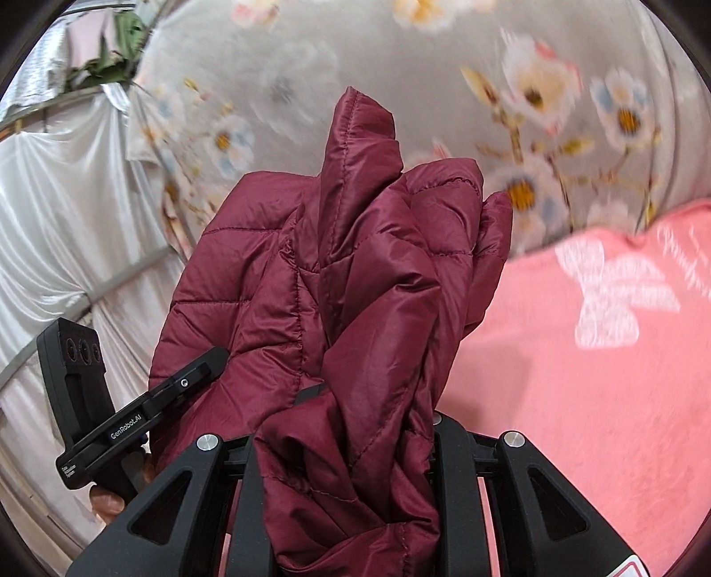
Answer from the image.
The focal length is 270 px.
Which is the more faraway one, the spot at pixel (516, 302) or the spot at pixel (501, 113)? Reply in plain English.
Checking the spot at pixel (516, 302) against the spot at pixel (501, 113), the farther from the camera turns out to be the spot at pixel (516, 302).
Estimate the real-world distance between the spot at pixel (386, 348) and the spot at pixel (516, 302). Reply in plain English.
From the spot at pixel (386, 348) to the spot at pixel (516, 302) it is 0.432 m.
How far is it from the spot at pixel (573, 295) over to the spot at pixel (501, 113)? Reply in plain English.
Taking depth into account, the spot at pixel (573, 295) and the spot at pixel (501, 113) are 0.320 m apart.
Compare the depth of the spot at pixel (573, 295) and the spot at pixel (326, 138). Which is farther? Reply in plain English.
Comparing how far the spot at pixel (573, 295) and the spot at pixel (326, 138) are from the camera, the farther is the spot at pixel (326, 138).
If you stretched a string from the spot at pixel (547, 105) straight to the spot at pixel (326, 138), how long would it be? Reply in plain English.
A straight line from the spot at pixel (547, 105) to the spot at pixel (326, 138) would be 0.402 m long.
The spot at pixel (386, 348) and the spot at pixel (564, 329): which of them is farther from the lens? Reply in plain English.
Of the spot at pixel (386, 348) and the spot at pixel (564, 329), the more remote from the camera is the spot at pixel (564, 329).
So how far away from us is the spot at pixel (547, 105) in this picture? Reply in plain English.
The camera sees the spot at pixel (547, 105) at a depth of 0.285 m.
